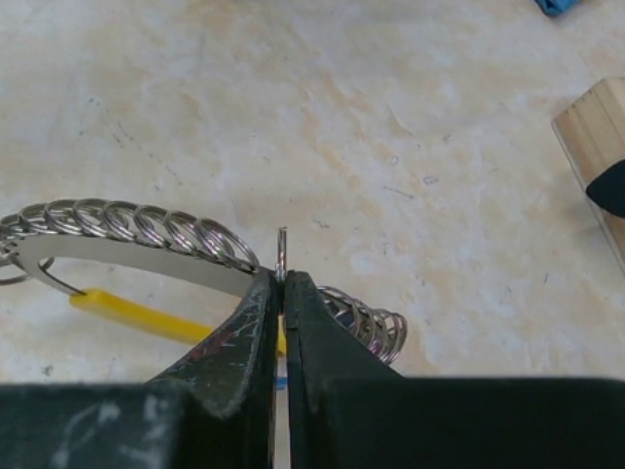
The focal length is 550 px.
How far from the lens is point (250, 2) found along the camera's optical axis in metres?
0.35

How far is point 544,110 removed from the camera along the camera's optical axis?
0.40 metres

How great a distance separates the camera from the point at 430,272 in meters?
0.31

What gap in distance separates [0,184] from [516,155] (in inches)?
12.11

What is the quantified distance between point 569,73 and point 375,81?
0.578 ft

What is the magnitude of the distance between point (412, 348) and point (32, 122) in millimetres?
224

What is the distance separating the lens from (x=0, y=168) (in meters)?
0.25

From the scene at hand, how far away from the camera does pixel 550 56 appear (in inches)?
16.70

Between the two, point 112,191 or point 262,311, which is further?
point 112,191

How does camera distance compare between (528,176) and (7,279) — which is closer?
(7,279)

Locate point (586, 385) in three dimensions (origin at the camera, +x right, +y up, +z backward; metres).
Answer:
(0.018, -0.010, -0.037)

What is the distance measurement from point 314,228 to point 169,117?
99mm

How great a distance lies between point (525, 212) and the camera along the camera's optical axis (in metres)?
0.35

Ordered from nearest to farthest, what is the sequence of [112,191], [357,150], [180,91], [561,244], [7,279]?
[7,279] < [112,191] < [180,91] < [357,150] < [561,244]

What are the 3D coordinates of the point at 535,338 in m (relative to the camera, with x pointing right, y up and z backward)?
(0.125, -0.058, -0.312)

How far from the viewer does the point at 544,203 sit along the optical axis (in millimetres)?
357

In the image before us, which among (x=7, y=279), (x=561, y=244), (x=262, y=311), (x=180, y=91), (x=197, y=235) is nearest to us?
(x=262, y=311)

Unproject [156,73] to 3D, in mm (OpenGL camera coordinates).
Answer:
(-88, 91, -303)

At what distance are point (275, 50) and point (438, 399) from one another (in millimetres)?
327

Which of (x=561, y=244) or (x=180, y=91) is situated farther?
(x=561, y=244)

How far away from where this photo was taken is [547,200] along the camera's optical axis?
35.9cm

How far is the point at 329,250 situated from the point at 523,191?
147 mm

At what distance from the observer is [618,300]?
1.127 feet
